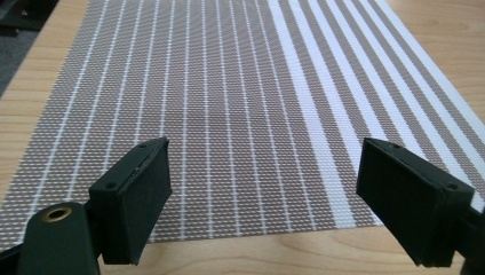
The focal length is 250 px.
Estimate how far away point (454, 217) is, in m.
0.062
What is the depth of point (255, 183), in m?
0.132
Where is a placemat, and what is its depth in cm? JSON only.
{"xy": [240, 103], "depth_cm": 16.1}
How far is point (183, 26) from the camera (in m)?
0.196
